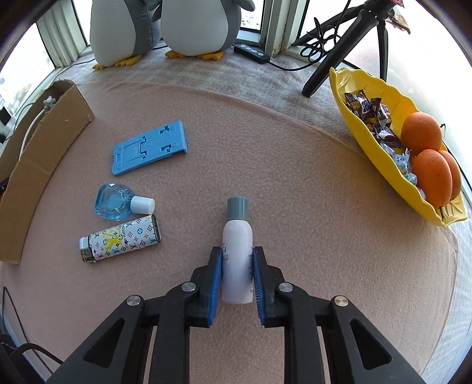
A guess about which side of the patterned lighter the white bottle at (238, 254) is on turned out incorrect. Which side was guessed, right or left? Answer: left
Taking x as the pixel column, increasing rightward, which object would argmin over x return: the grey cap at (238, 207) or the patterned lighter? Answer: the patterned lighter
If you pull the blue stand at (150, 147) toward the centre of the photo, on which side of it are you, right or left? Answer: right
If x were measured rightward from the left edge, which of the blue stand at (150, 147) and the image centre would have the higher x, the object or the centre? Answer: the centre
